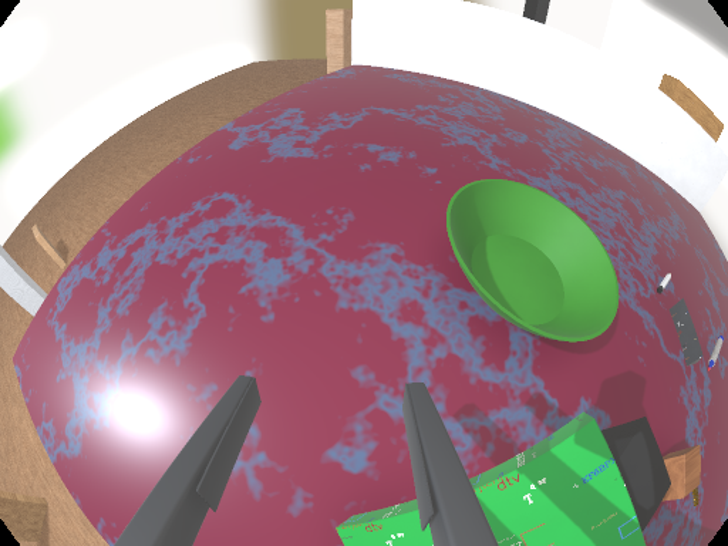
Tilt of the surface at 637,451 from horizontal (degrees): 0 deg
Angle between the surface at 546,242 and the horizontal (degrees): 50 deg
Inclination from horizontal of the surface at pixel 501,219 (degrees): 51 deg
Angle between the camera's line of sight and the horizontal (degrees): 54 deg
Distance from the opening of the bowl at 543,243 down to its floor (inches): 2 in
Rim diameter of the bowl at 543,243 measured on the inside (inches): 7 in
